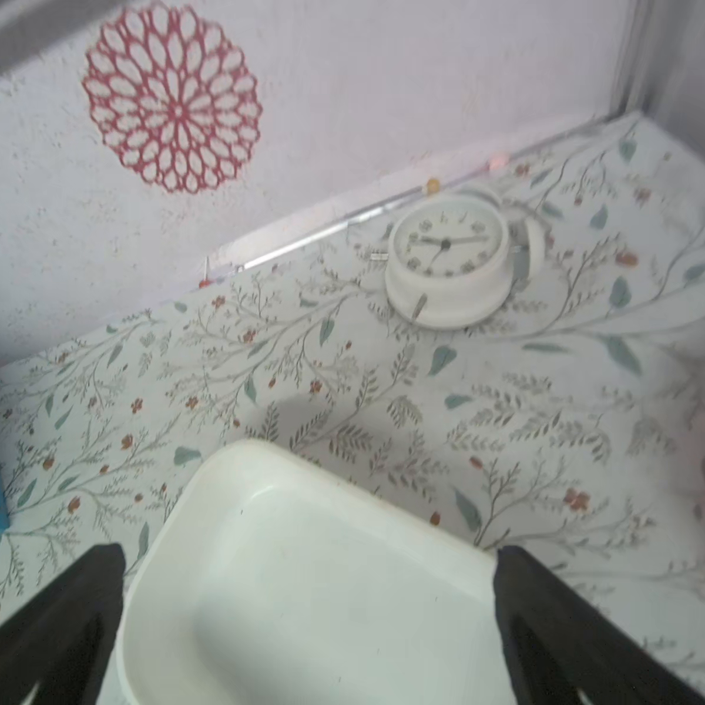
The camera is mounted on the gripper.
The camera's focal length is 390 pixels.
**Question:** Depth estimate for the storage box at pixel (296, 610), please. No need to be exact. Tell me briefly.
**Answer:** Estimated at 11 inches.

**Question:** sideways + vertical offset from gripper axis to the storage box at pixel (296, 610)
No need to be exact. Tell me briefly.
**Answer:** 0 inches to the left and 8 inches down.

